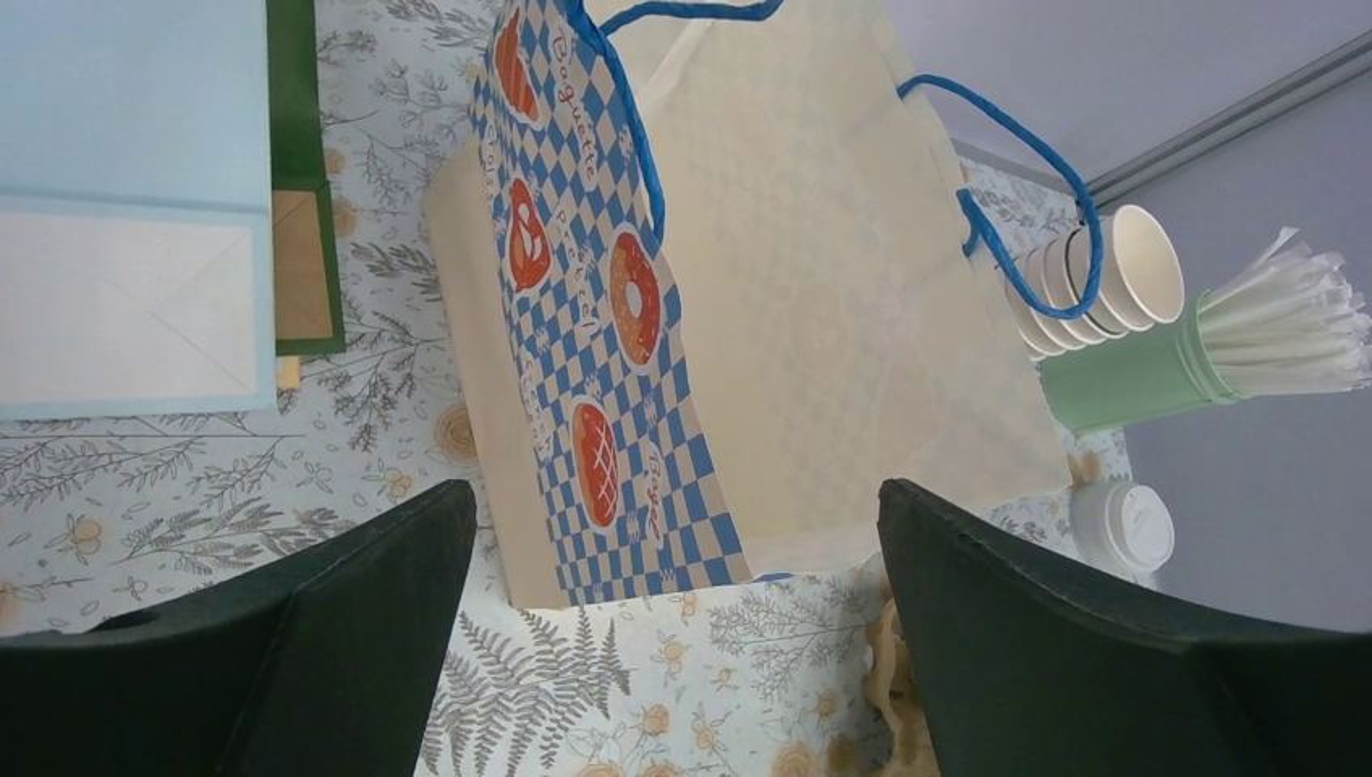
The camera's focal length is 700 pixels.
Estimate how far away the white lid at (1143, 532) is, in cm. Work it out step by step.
Physical span: about 7.5 cm
Edges: (1121, 499), (1163, 562)
Apparent span = sqrt((1163 - 1121)^2 + (562 - 499)^2) = 76 px
Distance = focal length * physical span / apparent span = 700 * 7.5 / 76 = 69.1 cm
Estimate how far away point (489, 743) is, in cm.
39.9
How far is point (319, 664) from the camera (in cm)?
8.5
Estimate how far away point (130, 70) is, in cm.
35.7
